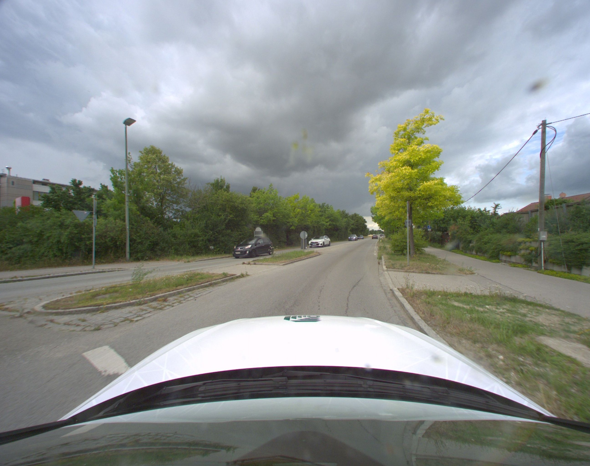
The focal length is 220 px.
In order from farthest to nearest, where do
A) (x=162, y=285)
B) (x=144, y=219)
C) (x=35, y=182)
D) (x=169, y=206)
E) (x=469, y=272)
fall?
(x=35, y=182) > (x=169, y=206) > (x=144, y=219) > (x=469, y=272) > (x=162, y=285)

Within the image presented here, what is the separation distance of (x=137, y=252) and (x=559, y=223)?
23560 mm

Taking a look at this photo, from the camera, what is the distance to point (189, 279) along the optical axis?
21.8ft

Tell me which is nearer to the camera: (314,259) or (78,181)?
(314,259)

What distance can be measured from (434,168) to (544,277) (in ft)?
17.3

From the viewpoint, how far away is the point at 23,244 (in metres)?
11.3

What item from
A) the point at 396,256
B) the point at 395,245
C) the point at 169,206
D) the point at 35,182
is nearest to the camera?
the point at 396,256

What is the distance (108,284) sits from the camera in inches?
233

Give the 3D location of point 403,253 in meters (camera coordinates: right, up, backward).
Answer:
(6.89, -1.41, -14.51)

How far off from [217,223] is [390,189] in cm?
1327

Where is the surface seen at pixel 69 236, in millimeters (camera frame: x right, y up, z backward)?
(-11564, -213, -11092)

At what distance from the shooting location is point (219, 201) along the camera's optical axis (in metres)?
19.1

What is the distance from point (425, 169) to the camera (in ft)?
31.3

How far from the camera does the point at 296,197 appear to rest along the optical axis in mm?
33956

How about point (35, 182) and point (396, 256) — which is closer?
point (396, 256)

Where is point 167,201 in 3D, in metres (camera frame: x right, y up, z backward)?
(-12.84, 2.94, -21.56)

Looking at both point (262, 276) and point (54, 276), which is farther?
point (54, 276)

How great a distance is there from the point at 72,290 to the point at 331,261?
377 inches

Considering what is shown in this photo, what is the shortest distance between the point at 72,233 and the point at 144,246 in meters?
3.27

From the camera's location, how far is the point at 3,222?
1114cm

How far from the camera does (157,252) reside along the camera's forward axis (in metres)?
14.6

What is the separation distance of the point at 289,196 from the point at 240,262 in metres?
18.0

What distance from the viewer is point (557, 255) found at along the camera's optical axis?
9.05 meters
